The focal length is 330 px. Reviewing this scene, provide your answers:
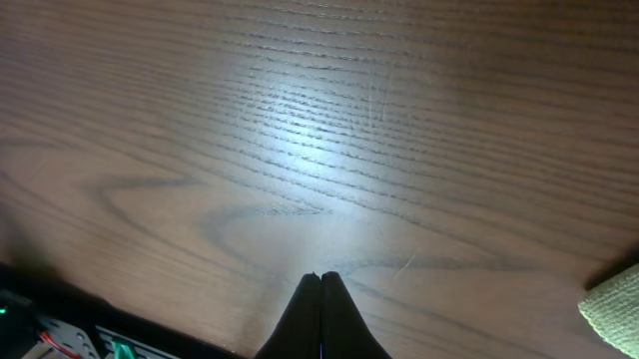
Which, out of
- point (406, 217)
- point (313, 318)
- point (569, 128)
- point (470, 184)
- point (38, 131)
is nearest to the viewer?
point (313, 318)

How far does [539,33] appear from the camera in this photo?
114mm

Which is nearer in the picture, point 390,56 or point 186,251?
point 390,56

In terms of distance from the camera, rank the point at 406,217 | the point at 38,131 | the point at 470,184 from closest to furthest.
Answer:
the point at 470,184
the point at 406,217
the point at 38,131

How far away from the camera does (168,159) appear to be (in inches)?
7.94

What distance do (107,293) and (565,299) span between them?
15.15 inches

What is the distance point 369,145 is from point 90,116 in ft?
0.579

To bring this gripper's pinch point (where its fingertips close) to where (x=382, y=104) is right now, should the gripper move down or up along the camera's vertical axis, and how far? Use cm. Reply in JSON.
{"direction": "up", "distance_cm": 6.8}

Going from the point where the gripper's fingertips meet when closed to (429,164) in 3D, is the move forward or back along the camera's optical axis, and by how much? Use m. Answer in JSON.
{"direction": "forward", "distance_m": 0.057}

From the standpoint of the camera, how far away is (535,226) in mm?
152

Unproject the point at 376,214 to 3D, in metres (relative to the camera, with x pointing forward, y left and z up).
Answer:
(0.176, -0.033, -0.020)

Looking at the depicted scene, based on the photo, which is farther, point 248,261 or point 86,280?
point 86,280

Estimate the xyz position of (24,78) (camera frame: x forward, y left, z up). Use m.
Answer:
(0.202, 0.184, 0.063)

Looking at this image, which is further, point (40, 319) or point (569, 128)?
point (40, 319)

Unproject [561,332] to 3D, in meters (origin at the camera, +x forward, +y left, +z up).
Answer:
(0.180, -0.138, -0.087)

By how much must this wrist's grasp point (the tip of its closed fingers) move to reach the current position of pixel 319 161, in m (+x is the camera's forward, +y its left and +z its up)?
(0.075, -0.002, 0.044)

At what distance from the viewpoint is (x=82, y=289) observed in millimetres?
343

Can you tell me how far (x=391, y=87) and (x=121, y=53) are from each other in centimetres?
14.3

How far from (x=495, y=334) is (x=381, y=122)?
15.3 centimetres

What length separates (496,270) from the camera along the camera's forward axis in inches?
6.76

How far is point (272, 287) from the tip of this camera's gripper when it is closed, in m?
0.155

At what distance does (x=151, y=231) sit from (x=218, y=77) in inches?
5.86

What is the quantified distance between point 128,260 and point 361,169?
235 millimetres

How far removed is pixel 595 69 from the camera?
0.114 m

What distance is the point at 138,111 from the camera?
0.188 meters

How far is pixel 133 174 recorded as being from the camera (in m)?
0.219

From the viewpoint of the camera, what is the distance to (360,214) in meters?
0.179
